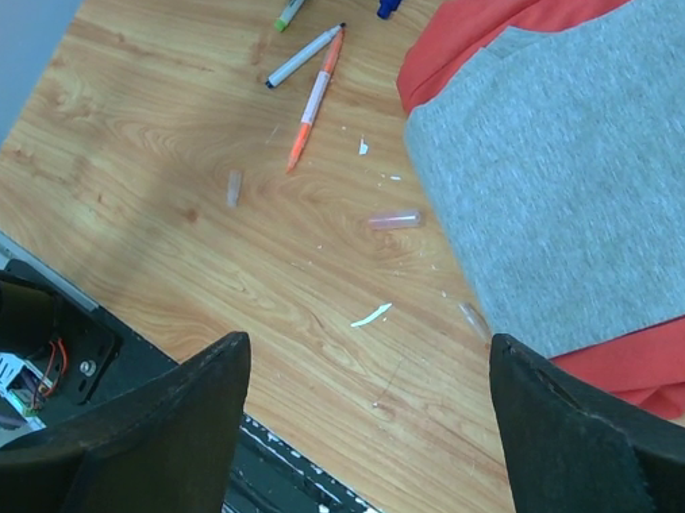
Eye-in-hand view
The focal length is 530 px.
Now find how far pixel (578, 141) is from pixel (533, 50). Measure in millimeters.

75mm

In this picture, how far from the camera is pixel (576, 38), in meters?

0.33m

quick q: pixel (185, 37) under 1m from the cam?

Yep

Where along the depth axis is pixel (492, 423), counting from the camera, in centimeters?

32cm

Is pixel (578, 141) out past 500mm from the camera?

Nope

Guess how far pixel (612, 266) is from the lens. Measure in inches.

11in

